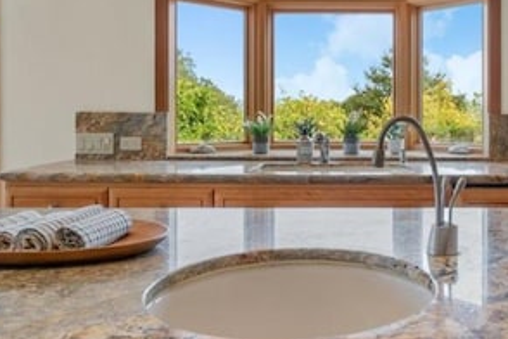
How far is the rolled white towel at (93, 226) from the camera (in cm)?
96.7
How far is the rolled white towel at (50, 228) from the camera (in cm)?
92.2
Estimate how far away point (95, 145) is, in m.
3.04
